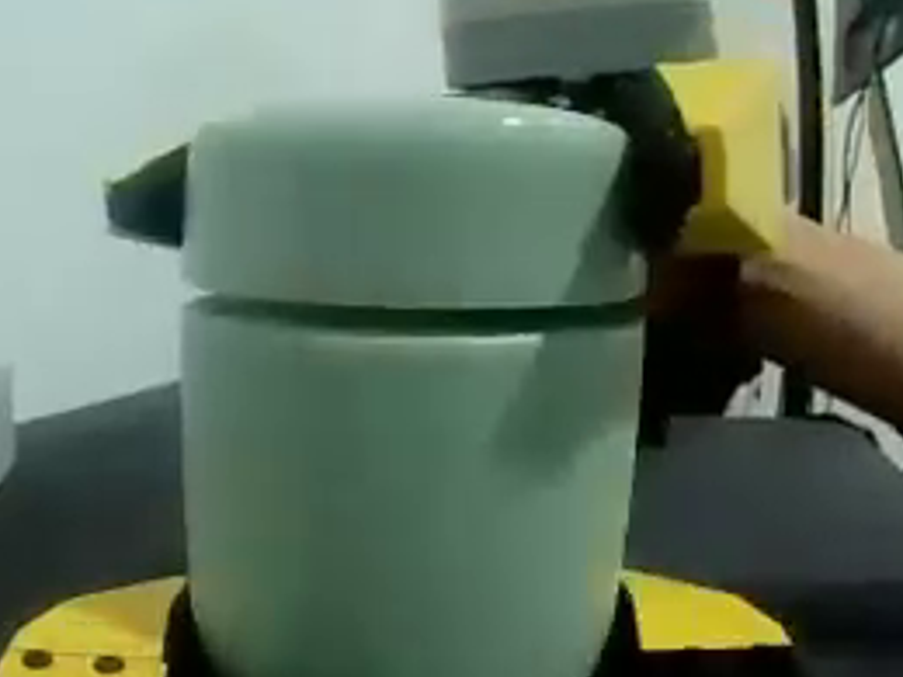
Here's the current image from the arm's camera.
The lid at 421,206 lies at roughly 6.8 cm from the camera.
The breadth of the lid at 421,206 is about 2.0 cm.
The true length of the lid at 421,206, not its pixel size, is 4.5 cm.
